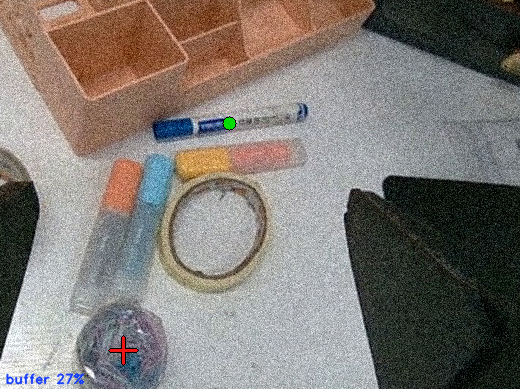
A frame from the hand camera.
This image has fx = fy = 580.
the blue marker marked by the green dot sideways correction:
right: 19mm
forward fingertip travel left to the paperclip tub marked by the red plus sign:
40mm
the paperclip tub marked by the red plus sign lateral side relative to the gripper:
left
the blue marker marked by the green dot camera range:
491mm
